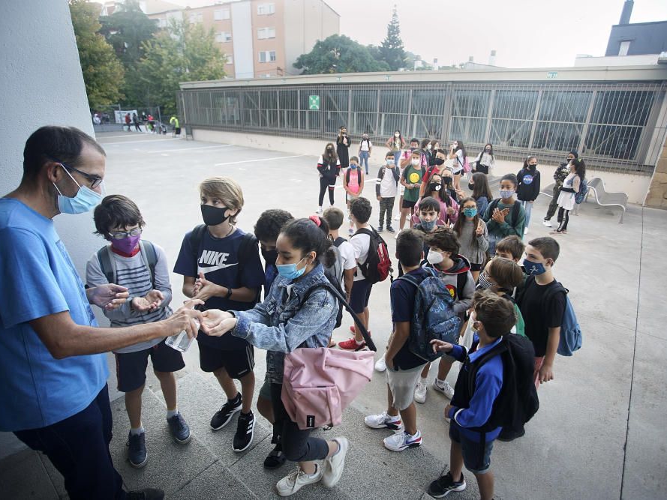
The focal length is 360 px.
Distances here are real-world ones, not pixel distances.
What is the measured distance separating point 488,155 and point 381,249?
7.61 metres

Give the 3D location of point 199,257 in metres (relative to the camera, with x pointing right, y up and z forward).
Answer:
(-0.90, -0.05, 2.47)

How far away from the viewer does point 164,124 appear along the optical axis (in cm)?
3075

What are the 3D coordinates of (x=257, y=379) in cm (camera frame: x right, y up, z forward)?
(-69, -119, 332)

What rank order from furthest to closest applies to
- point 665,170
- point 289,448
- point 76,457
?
point 665,170 > point 289,448 > point 76,457

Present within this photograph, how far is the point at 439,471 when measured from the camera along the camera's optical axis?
2.41 meters

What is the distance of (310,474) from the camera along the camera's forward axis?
87.9 inches

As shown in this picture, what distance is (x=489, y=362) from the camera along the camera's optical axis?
1.85 meters

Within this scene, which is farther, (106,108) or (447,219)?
(106,108)

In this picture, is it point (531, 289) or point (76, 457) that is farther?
point (531, 289)

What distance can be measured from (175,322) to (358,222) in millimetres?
2354

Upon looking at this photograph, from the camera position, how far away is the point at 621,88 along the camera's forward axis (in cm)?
1023

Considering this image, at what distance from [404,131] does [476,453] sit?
14753 mm

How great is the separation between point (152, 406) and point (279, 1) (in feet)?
142

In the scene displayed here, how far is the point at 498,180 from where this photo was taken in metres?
11.6

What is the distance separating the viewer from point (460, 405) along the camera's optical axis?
2.02 m

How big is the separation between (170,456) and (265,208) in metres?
6.42

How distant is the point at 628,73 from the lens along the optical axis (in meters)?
10.1

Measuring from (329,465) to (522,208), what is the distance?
135 inches

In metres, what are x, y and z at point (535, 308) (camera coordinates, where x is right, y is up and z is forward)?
(1.42, -0.41, 2.48)

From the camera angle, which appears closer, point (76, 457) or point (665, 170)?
point (76, 457)

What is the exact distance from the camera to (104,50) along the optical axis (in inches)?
832

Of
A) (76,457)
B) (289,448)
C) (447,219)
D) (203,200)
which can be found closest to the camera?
(76,457)
